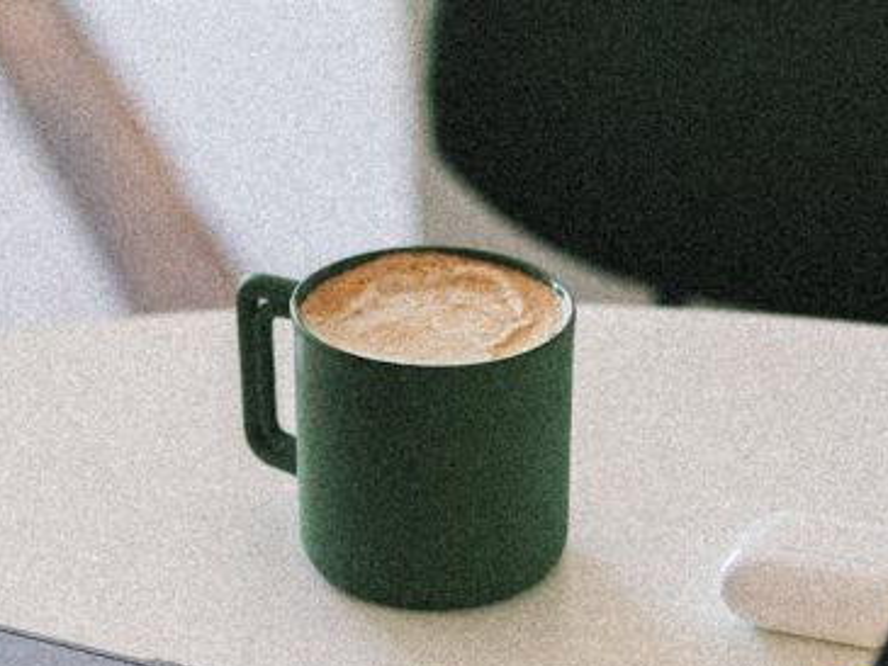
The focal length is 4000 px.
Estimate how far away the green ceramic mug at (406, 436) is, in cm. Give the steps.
Edge pixels: (408, 247), (411, 611)
Physical size ≈ 10.4 cm
Size in the image = √((411 − 408)² + (611 − 247)²) = 364 px
Distance from the camera = focal length × physical size / size in the image = 4000 × 10.4 / 364 = 114.3 cm
